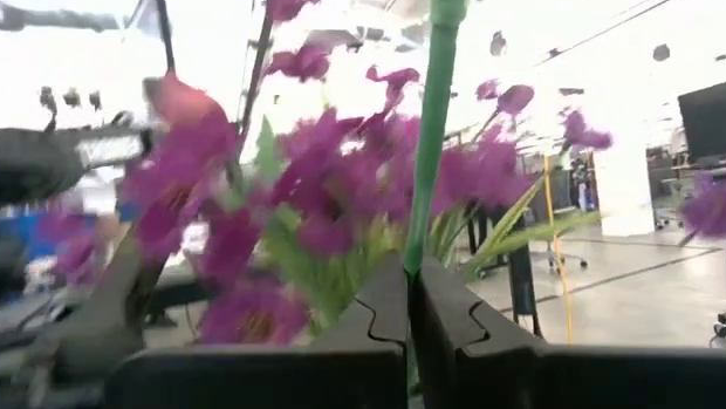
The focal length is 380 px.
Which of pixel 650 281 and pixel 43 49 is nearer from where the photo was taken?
pixel 43 49

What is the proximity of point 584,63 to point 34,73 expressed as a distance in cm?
452.1

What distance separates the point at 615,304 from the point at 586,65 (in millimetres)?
2152

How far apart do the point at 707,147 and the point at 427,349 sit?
3206 millimetres

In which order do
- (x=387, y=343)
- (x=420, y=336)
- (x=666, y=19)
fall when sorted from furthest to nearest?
(x=666, y=19) → (x=420, y=336) → (x=387, y=343)

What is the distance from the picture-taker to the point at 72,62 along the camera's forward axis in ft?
9.346

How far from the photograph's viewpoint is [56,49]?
110.80 inches

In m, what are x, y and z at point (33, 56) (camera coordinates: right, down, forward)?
(-2.394, -1.071, 2.778)

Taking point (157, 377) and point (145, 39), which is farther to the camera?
point (145, 39)

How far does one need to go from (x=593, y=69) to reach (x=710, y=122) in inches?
52.52

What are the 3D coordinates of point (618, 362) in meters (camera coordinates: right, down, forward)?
(0.023, 0.014, 0.033)

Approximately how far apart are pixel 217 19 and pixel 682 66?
13.273 feet

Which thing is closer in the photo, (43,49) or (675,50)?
(43,49)

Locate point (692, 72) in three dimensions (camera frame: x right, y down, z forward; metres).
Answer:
(3.007, -1.208, 3.345)

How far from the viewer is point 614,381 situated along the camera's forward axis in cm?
3.4

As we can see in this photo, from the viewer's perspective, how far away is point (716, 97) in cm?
229.2

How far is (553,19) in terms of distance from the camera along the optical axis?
3333 mm

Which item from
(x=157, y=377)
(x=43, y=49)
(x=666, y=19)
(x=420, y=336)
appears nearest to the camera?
(x=157, y=377)

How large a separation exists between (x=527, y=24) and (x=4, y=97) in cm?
420.0

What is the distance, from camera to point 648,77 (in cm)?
341.9

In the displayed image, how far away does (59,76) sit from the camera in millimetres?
2835

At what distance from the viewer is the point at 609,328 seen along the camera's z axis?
8.680ft

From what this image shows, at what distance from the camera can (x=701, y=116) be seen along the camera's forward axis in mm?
2368
